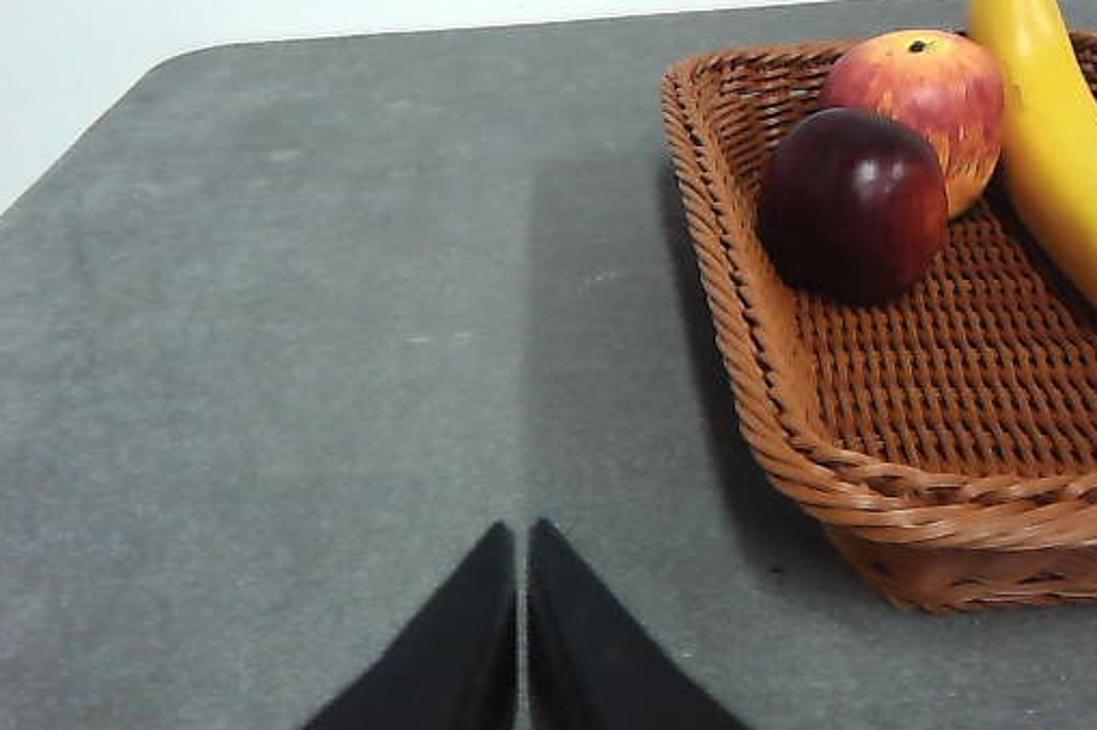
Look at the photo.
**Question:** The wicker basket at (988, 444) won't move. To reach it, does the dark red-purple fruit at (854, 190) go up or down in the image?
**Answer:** Down.

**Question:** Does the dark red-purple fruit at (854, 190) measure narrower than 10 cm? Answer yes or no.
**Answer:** Yes.

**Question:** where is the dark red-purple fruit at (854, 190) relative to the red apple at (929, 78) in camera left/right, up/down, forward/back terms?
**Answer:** 4.0 cm to the left; 4.5 cm down; 3.7 cm back.

